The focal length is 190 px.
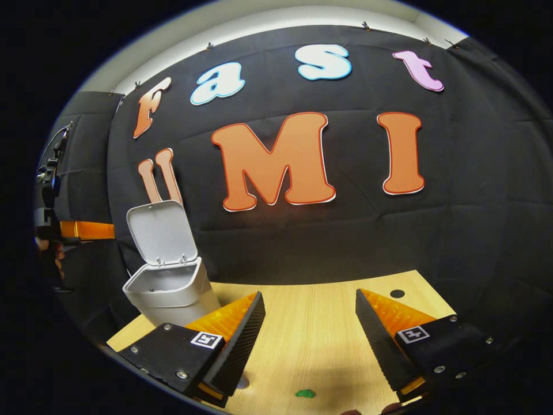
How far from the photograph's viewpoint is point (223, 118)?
1.900 feet

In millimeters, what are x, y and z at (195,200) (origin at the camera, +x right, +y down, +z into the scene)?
(-310, -30, 671)

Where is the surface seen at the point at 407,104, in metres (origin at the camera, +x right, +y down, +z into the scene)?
(0.438, -0.423, 0.441)

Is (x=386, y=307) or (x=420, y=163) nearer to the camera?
(x=386, y=307)

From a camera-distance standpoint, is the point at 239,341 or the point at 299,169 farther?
the point at 299,169

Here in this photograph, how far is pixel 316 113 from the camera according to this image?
0.519 meters

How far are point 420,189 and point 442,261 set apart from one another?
426 millimetres

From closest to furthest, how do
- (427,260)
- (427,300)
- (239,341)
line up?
(239,341)
(427,300)
(427,260)

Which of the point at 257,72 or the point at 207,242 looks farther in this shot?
the point at 207,242

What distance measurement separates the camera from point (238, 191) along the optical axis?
2.072 feet

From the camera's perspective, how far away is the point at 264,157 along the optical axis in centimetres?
58.8

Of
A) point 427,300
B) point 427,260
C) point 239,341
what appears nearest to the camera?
point 239,341

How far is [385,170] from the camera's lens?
53.1 cm

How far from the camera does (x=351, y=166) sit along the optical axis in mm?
551

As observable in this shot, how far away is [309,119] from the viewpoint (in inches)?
20.85

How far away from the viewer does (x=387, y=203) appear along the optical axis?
561 millimetres

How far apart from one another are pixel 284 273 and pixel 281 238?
0.573 feet

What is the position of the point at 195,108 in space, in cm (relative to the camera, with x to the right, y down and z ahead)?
(-32.5, -42.7, 57.9)

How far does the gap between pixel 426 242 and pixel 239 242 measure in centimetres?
74.7

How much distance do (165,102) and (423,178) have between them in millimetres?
1069

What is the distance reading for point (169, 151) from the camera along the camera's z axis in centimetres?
60.0

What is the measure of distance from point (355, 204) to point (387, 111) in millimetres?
387

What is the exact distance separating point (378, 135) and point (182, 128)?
0.701 meters
